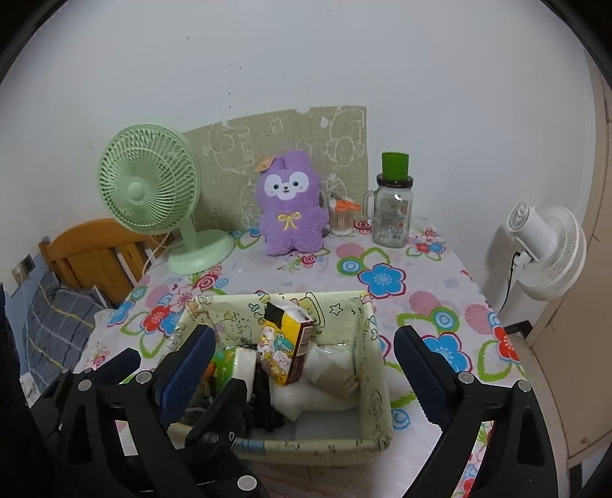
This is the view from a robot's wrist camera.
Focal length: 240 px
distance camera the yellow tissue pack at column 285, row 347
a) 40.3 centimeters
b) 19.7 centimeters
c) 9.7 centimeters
b
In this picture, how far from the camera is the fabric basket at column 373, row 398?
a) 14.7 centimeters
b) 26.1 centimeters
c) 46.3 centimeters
a
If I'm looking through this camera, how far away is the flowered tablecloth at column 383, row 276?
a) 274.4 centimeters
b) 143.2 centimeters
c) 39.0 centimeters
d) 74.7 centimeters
c
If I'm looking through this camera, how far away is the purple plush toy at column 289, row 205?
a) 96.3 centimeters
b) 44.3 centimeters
b
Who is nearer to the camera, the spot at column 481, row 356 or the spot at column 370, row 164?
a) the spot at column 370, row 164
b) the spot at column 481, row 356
b
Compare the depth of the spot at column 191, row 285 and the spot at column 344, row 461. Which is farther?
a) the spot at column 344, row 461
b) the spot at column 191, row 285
b
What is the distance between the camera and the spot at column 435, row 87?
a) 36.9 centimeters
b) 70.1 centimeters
a
